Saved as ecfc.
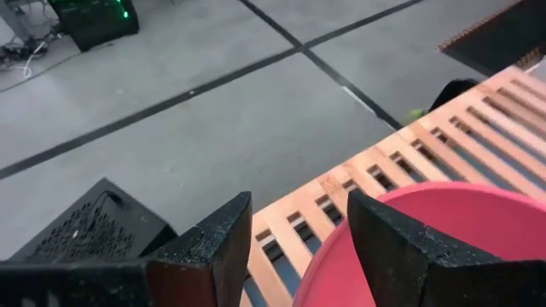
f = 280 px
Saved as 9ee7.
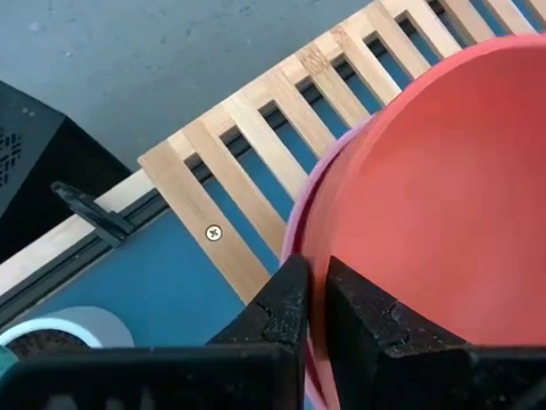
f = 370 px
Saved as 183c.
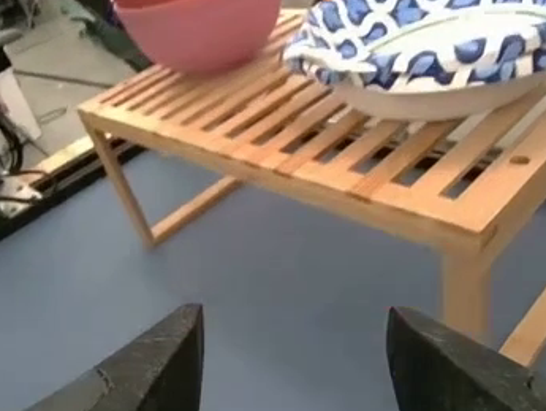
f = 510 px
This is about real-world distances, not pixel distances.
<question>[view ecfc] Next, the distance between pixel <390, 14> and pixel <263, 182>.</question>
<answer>Measured point to point, pixel <390, 14> and pixel <263, 182> are 2.15m apart.</answer>
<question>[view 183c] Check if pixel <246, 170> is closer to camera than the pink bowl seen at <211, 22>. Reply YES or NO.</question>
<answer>YES.</answer>
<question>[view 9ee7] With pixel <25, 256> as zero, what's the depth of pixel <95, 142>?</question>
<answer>With pixel <25, 256> set to zero depth, pixel <95, 142> sits at 0.40m.</answer>
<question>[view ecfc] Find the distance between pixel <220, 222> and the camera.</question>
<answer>In camera coordinates, pixel <220, 222> has a depth of 0.08m.</answer>
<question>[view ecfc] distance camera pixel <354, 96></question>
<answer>Pixel <354, 96> lies at roughly 1.83m from the camera.</answer>
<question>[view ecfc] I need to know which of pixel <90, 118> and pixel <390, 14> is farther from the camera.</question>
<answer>Of pixel <90, 118> and pixel <390, 14>, the camera is farther from pixel <390, 14>.</answer>
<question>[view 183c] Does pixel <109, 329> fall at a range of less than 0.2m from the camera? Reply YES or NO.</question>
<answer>NO.</answer>
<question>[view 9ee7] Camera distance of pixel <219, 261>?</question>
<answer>As far as I can tell, pixel <219, 261> is 0.19m from the camera.</answer>
